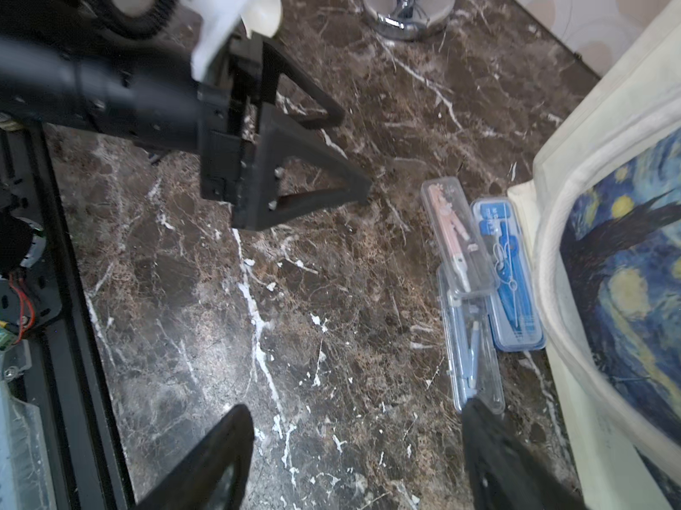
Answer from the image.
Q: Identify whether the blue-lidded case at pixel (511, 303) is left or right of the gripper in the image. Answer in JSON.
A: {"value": "right"}
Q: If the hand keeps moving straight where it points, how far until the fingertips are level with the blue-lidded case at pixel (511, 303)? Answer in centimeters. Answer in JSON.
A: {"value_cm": 18.0}
